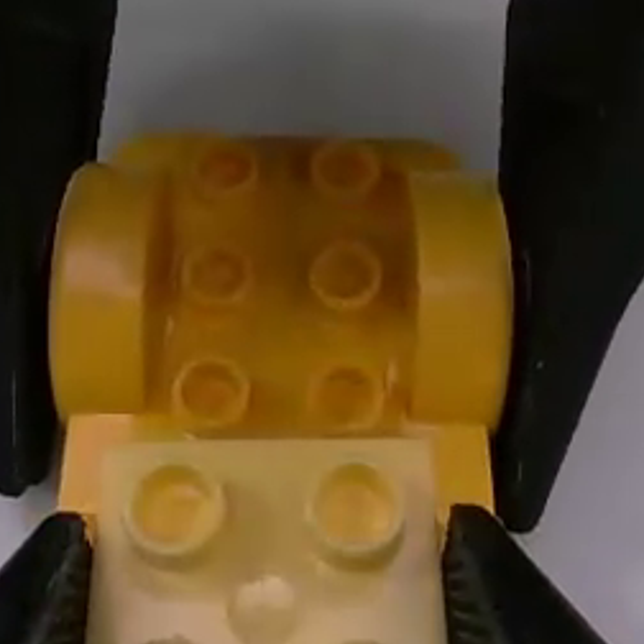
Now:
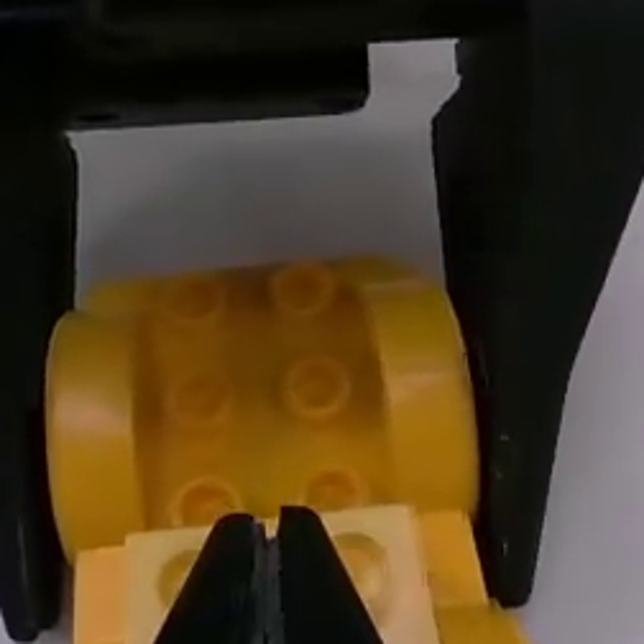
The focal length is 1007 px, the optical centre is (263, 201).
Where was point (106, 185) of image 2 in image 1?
[146, 20]
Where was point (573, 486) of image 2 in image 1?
[609, 401]
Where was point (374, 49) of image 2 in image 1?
out of view
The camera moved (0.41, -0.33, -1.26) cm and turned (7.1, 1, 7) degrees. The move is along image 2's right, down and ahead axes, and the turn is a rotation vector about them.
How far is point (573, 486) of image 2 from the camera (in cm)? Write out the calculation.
In image 1: (609, 401)
Lens distortion: small
Without the rotation = (609, 401) rotated by (-7.1, -1, -7) degrees = (630, 488)
Disparity in x = 630 − 573 = 57 px
Pixels from centre = 630 − 263 = 367 px
Depth = (focal length × move right − pixels from centre × move ahead) ÷ disparity = (1007 × 0.41 − 367 × (-1.26)) ÷ 57 = (412.87 − (-462.42)) ÷ 57 = 875.29 ÷ 57 = 15.4 cm
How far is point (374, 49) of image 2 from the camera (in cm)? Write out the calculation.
In image 1: out of view, so can't triangulate
Depth ≈ 21.7 cm
